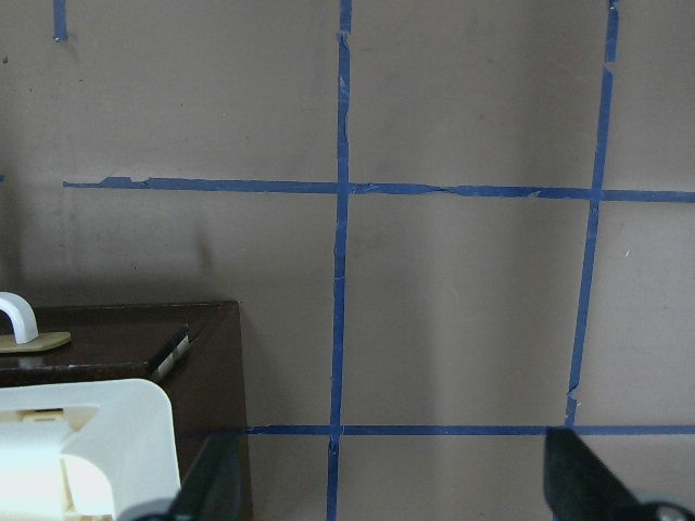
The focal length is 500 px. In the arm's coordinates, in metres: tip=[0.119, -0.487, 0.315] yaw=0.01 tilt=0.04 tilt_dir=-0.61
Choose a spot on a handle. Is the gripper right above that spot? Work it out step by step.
Handle: at (20, 314)
Where the gripper would land: (352, 283)
Gap right in the image: about -0.232 m
Gap up in the image: about 0.004 m
Image right, in the arm's axes = (cos(yaw), sin(yaw)) = (cos(0.01), sin(0.01)) = (1.000, 0.010)
Image up, in the arm's axes = (-sin(yaw), cos(yaw)) = (-0.010, 1.000)
Move = gap right * image right + gap up * image up = -0.232 * (1.000, 0.010) + 0.004 * (-0.010, 1.000) = (-0.232, 0.002) m
Goal = tip + move = (0.119, -0.487) + (-0.232, 0.002) = (-0.113, -0.485) m
Length of the move = sqrt((-0.232)^2 + 0.002^2) = 0.232 m
Lined up (within 0.02 m)? 0.232 >= 0.02, so no
